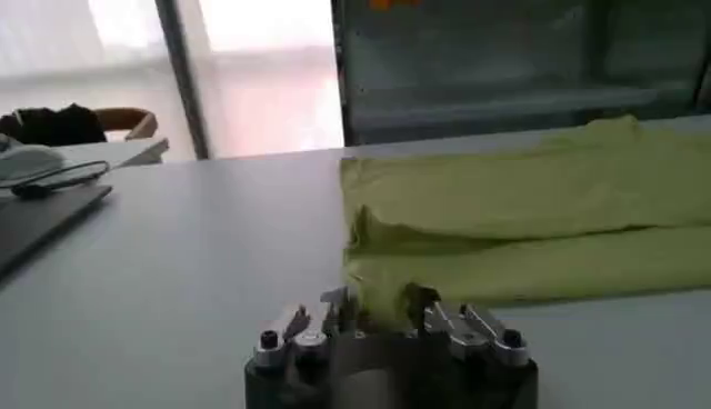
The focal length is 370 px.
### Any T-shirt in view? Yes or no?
yes

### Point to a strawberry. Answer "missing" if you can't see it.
missing

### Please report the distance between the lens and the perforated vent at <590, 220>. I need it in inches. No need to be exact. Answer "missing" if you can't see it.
missing

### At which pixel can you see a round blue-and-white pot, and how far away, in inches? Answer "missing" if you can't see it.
missing

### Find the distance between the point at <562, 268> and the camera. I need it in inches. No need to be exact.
9

